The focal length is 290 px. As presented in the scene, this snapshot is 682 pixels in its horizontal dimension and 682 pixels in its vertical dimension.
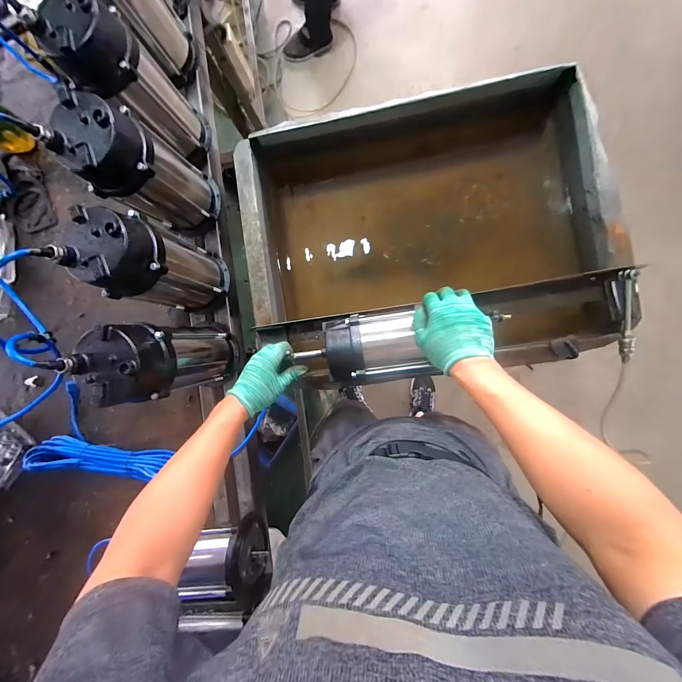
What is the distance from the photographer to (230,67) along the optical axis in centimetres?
86.5

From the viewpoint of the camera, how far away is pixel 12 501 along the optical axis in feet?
2.286

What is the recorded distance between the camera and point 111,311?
0.708 metres

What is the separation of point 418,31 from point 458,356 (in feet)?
5.587

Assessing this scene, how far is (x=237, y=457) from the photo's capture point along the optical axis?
2.102 feet

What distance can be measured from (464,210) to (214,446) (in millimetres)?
794

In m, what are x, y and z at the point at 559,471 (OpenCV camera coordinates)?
(0.238, 0.142, 0.312)

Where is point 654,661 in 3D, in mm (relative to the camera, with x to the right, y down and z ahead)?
(164, 168, 149)

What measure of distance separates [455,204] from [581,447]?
0.665m

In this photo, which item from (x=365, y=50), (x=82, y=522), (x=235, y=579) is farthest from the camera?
(x=365, y=50)

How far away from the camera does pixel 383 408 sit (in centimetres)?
138.1

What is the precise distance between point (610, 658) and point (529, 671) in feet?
0.139

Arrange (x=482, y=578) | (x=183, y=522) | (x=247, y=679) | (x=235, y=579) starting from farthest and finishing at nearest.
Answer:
(x=235, y=579), (x=183, y=522), (x=482, y=578), (x=247, y=679)

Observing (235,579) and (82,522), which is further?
(82,522)

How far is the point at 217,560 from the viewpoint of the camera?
507mm

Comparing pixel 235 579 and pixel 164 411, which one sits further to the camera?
pixel 164 411

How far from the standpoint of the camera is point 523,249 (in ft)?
2.336

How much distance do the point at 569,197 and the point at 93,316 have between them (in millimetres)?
1146

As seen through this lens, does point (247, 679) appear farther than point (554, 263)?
No

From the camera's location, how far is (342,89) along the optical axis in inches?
53.34

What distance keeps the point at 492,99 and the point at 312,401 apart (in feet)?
4.074

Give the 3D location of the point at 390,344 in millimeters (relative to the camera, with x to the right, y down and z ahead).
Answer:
(86, 7, 490)

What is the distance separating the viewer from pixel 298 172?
74.4 cm
